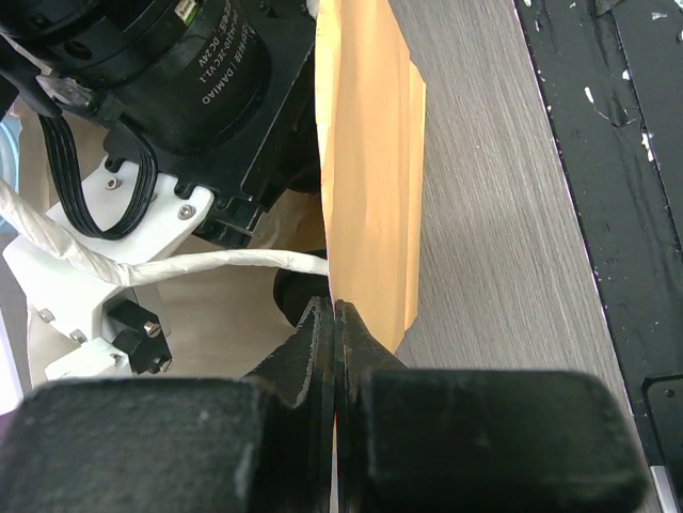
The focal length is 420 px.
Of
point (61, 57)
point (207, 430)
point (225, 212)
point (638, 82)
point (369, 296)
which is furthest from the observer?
point (638, 82)

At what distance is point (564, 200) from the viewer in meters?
0.339

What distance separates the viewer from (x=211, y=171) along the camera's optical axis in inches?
5.84

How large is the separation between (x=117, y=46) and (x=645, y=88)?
36.2cm

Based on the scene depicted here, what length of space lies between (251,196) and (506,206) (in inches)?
10.55

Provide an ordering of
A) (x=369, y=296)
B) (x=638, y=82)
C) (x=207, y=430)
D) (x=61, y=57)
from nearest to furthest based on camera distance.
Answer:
(x=207, y=430) < (x=61, y=57) < (x=369, y=296) < (x=638, y=82)

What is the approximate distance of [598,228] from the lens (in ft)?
1.092

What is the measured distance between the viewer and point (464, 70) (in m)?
0.356

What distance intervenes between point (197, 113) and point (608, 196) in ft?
1.055

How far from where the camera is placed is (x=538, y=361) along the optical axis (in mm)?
354

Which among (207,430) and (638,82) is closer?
(207,430)

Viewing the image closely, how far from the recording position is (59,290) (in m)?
0.143

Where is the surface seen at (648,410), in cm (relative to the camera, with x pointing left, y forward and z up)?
(-24.4, 33.0, -12.1)

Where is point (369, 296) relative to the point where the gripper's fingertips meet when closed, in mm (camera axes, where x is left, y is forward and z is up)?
(-16, 47, 1)

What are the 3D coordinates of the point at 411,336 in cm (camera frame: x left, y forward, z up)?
(-6.4, 38.7, -7.1)

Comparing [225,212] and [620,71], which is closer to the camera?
[225,212]

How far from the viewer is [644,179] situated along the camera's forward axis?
0.320 metres

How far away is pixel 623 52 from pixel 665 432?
0.970 feet

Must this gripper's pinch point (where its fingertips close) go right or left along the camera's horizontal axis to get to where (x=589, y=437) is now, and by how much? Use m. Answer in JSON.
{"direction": "right", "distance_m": 0.022}

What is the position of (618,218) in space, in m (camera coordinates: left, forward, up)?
(-0.218, 0.328, 0.032)

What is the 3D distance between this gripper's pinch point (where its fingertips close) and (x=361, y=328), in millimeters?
37

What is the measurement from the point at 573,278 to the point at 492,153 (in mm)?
123

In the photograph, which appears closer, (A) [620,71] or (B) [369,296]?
(B) [369,296]

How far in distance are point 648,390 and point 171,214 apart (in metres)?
0.371

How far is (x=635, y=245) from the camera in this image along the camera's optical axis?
0.325 m

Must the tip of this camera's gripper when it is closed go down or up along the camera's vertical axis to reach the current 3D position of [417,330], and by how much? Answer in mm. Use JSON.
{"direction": "down", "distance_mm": 48}

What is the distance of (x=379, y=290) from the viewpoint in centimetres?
21.1
